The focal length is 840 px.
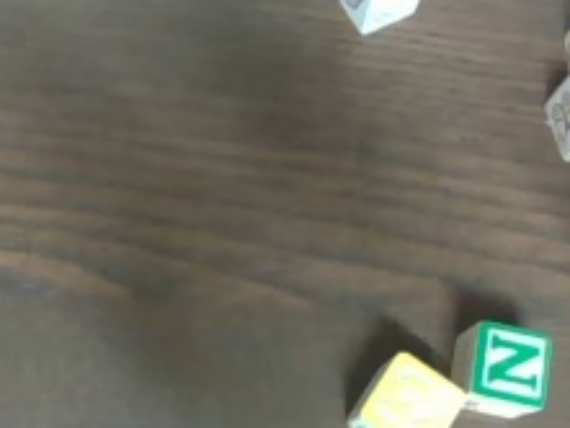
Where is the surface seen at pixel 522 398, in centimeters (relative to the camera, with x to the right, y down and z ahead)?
(8.9, 6.9, 30.9)

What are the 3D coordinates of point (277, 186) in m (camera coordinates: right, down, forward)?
(-0.003, -0.011, 0.361)

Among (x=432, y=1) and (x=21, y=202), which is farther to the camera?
(x=432, y=1)

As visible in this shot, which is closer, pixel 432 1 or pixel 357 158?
pixel 357 158

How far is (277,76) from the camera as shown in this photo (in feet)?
1.243

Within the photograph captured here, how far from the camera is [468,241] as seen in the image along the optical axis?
1.183 ft

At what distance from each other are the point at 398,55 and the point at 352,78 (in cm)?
2.5

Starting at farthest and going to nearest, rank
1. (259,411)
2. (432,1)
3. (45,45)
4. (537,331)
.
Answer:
(432,1) → (45,45) → (537,331) → (259,411)

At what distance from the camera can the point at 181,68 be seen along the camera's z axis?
375 mm

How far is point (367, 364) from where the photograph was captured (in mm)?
338

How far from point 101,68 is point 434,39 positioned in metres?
0.151

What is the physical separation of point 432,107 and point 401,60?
2.6 cm

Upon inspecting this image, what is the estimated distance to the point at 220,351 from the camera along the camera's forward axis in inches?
13.14

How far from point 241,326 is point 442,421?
89 millimetres

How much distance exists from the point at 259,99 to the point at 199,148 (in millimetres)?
35

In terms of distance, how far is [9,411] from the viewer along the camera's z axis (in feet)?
1.043

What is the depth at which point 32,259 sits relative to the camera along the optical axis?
0.339 meters

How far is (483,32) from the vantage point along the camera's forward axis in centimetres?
39.7

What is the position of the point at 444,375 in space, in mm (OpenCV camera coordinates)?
(65, 66, 339)

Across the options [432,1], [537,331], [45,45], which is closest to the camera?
[537,331]

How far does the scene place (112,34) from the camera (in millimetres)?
378

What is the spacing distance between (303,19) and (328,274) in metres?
0.121
